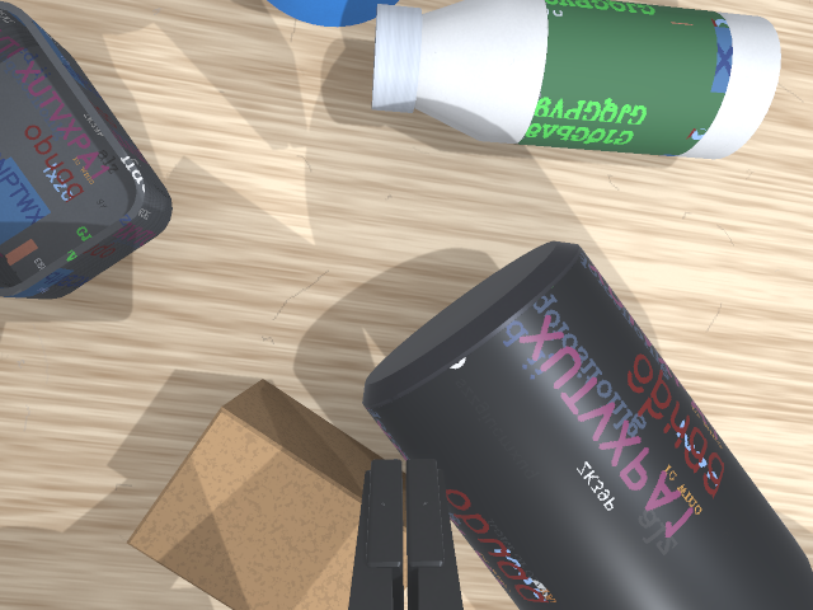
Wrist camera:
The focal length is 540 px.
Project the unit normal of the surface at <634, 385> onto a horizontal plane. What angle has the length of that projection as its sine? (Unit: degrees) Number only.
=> 27
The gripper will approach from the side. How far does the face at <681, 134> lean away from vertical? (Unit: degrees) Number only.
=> 26
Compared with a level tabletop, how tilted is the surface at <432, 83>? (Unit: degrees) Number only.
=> 50
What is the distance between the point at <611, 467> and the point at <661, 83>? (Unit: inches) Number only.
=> 4.3
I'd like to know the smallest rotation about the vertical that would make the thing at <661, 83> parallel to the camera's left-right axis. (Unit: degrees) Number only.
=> 3
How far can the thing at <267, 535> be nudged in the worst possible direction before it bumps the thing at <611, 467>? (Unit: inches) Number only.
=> 0.2
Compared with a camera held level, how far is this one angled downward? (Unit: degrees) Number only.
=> 84
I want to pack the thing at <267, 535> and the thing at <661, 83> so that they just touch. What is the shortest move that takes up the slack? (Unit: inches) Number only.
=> 3.7
